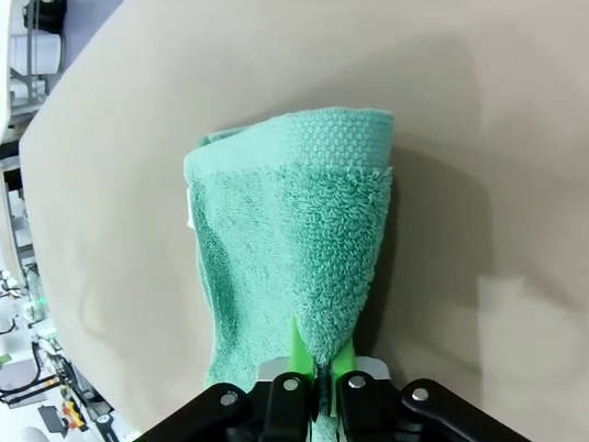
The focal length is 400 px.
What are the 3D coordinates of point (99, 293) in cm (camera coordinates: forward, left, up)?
(53.2, 28.7, -10.4)

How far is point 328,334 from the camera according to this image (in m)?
0.122

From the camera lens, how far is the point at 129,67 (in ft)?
1.131

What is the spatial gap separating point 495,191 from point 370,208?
67 millimetres

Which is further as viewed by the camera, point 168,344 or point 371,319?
point 168,344

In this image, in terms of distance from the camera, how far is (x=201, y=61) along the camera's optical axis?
10.43 inches

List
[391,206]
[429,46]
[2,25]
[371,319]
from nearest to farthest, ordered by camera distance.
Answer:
[429,46], [391,206], [371,319], [2,25]

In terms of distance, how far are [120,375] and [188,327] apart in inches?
12.51

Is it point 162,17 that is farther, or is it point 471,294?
point 162,17

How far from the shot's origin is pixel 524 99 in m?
0.134

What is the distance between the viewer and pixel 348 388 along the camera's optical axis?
3.91 inches

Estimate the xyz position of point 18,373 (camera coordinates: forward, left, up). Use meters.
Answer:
(2.016, 1.804, -0.968)

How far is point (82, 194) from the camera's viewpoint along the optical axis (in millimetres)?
497

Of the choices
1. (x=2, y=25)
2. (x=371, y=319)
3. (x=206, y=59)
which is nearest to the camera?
(x=371, y=319)

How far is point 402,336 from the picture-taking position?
19.6cm

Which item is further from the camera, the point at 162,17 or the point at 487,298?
the point at 162,17

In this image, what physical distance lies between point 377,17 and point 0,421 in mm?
3407

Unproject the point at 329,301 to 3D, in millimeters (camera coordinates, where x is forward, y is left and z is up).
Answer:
(123, -11, -25)

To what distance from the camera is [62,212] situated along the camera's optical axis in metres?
0.608

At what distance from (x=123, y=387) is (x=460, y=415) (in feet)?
2.057

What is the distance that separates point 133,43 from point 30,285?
8.349 feet

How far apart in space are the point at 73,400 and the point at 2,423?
115.2cm

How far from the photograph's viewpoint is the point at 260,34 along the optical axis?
0.222 m
